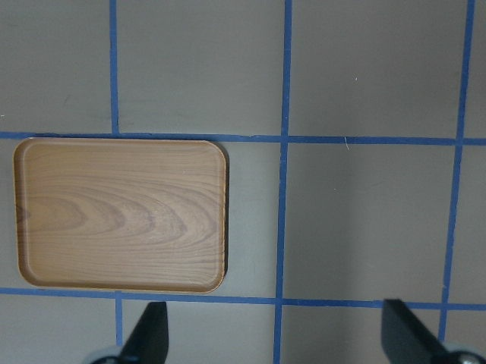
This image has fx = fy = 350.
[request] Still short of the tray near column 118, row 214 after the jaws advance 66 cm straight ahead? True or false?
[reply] False.
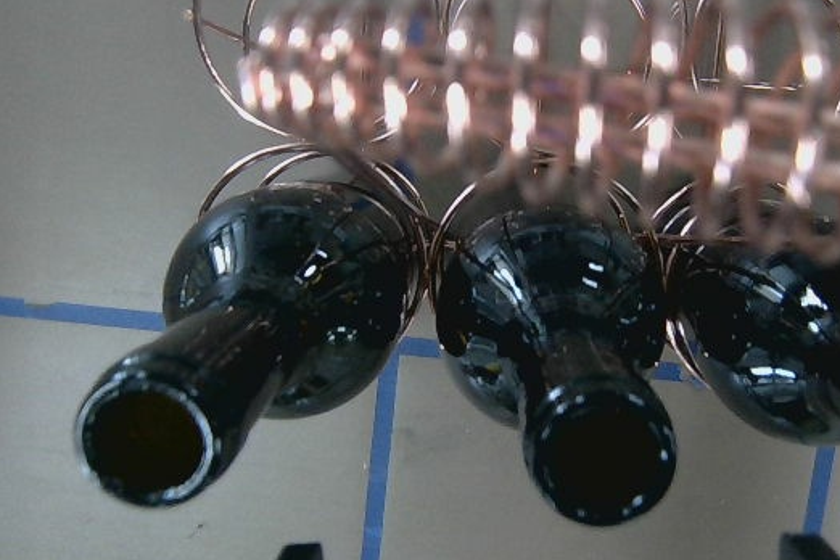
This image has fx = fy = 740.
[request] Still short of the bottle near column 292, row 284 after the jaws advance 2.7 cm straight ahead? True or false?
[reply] True.
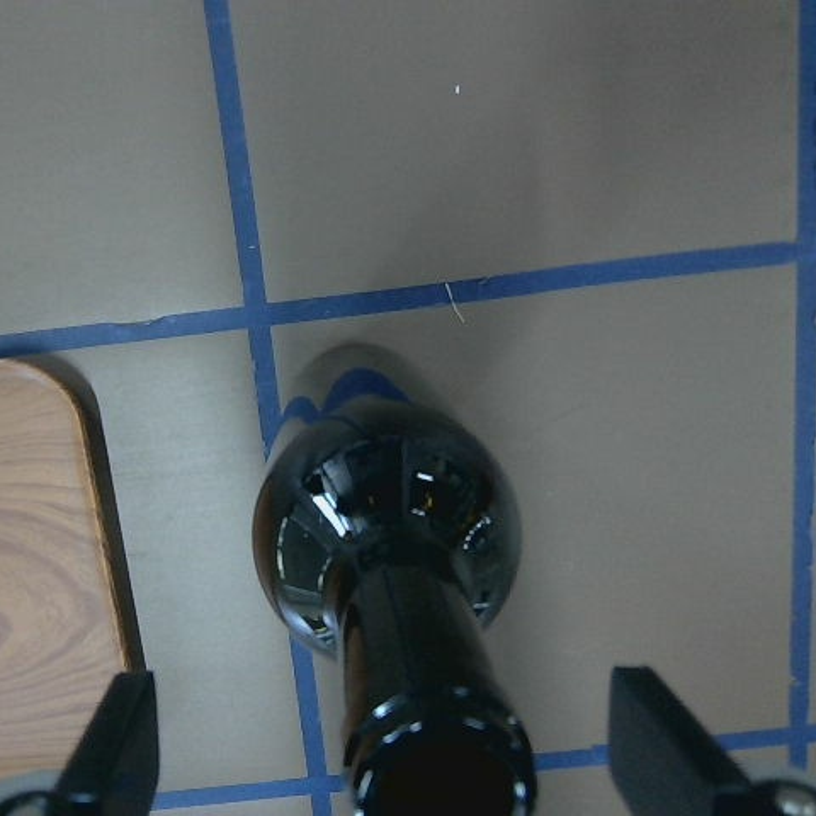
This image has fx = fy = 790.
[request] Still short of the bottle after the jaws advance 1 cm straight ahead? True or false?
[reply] True.
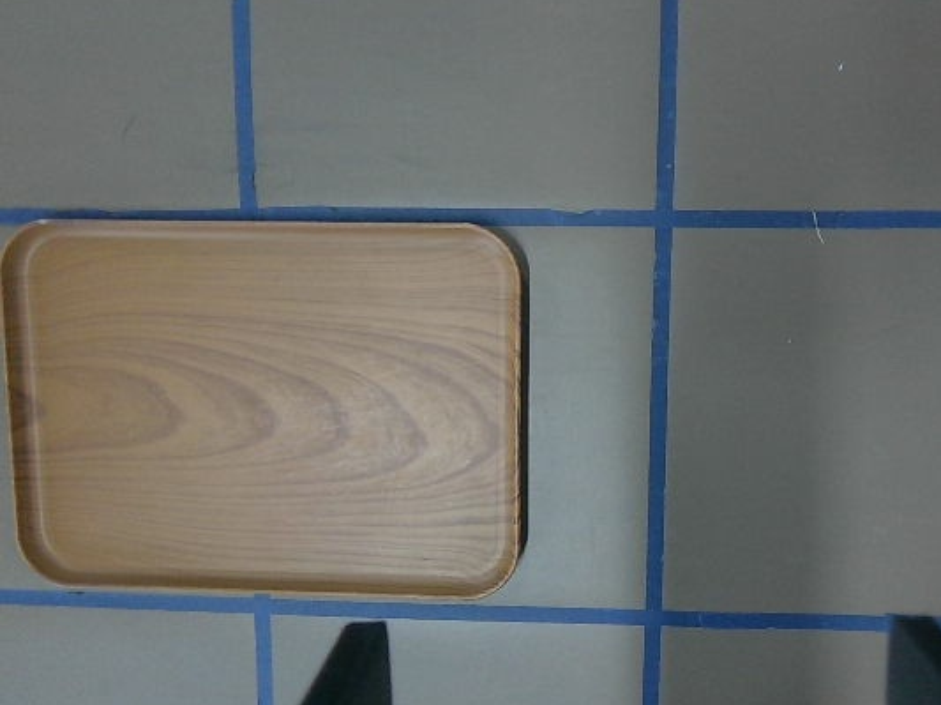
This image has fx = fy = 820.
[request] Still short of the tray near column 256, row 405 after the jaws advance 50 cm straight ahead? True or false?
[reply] False.
